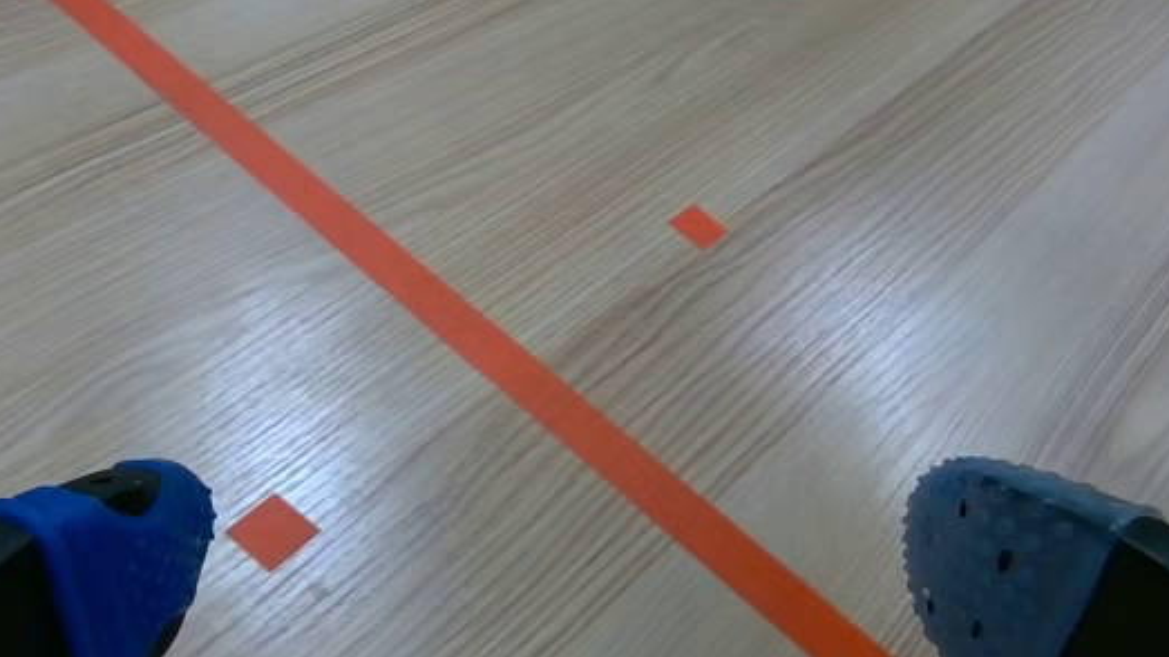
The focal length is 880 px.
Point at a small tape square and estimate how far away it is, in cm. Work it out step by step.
Location: (276, 532)
Endpoints: (248, 556), (293, 510)
Apparent size = sqrt((293 - 248)**2 + (556 - 510)**2) = 64 px
Real size ~ 1.9 cm
Depth = focal length * real size / apparent size = 880 * 1.9 / 64 = 26.1 cm
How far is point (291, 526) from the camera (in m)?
0.264
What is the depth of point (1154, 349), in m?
0.355
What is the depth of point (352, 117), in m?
0.371
